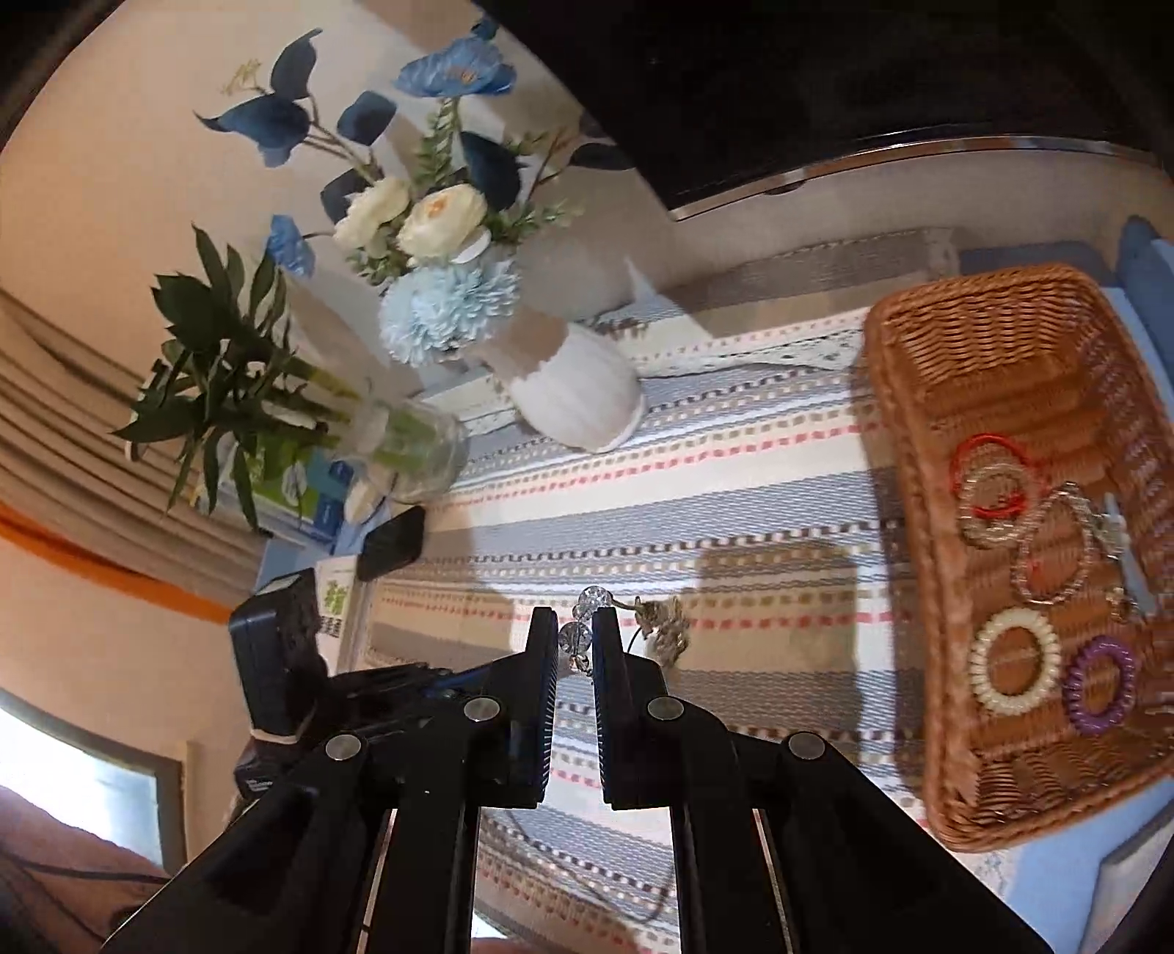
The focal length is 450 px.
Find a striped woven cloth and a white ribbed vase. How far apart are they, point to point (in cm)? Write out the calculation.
Striped woven cloth: pixel (752, 498), depth ≈ 29.7 cm
White ribbed vase: pixel (572, 385), depth ≈ 32.7 cm
Gap across the image ≈ 14.9 cm
Depth gap = 32.7 − 29.7 = 3.0 cm
Total distance = √(gap across the image² + depth gap²) = √(14.9² + 3.0²) = 15.2 cm
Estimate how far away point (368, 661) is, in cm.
53.9
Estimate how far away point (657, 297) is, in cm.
37.7
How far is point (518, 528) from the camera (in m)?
0.44
